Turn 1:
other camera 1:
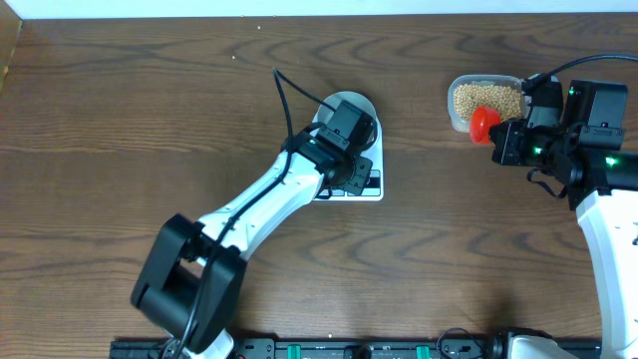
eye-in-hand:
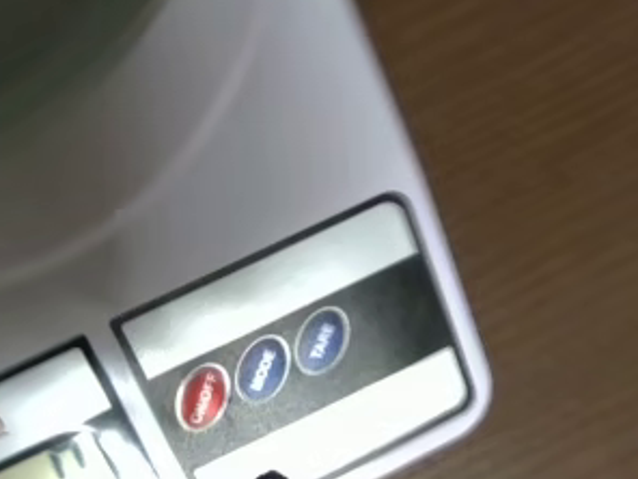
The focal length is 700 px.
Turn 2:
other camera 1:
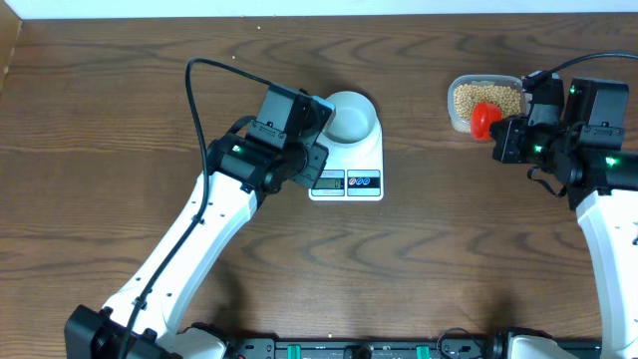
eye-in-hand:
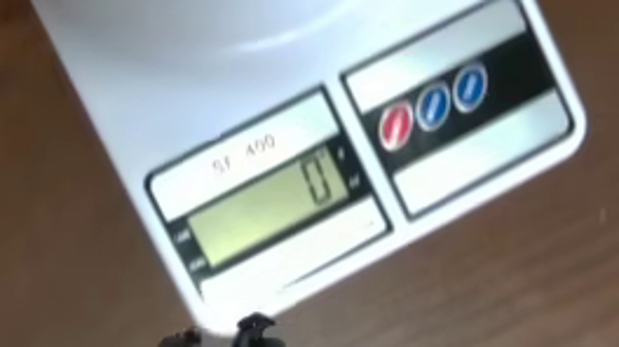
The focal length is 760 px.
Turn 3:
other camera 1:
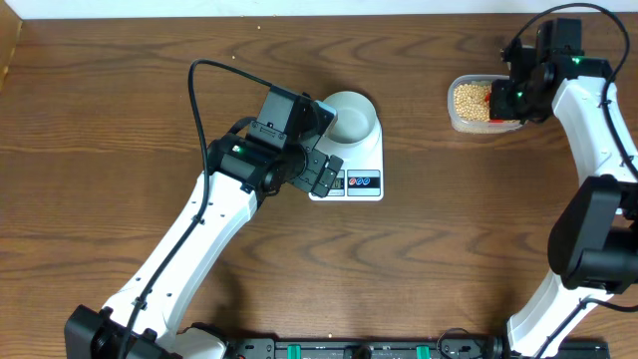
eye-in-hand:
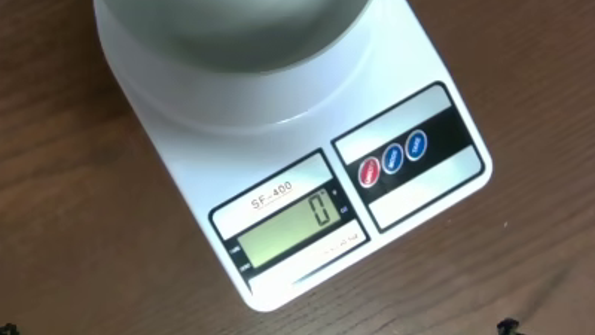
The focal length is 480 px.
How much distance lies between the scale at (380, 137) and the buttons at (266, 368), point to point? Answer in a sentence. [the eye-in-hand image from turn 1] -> In the real scene, the scale at (380, 137) and the buttons at (266, 368) are separated by 5.5 centimeters, point to point.
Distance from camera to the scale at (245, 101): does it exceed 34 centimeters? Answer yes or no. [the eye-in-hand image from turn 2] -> no
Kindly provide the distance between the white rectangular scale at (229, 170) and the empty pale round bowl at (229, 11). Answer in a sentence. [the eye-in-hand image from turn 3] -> A string stretched from the white rectangular scale at (229, 170) to the empty pale round bowl at (229, 11) would measure 7.7 centimeters.
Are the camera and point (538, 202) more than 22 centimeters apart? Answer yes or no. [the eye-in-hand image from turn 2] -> yes
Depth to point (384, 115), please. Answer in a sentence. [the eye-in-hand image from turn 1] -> The distance from the camera to point (384, 115) is 15.3 centimeters.
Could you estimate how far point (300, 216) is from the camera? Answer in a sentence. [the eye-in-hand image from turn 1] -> From the lens, point (300, 216) is about 14.9 centimeters away.
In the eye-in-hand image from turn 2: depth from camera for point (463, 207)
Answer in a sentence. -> Measured from the camera, point (463, 207) is 27.0 centimeters away.
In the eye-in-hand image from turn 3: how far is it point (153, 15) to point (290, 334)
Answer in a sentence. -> A straight line from point (153, 15) to point (290, 334) would be 17.9 centimeters long.
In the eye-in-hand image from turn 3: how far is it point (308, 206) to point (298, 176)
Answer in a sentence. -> A string stretched from point (308, 206) to point (298, 176) would measure 1.6 centimeters.
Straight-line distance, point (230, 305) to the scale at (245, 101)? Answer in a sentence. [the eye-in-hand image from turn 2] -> The direct distance between point (230, 305) and the scale at (245, 101) works out to 6.8 centimeters.
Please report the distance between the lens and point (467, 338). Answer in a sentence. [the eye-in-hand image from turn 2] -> The distance from the camera to point (467, 338) comes out to 28.5 centimeters.
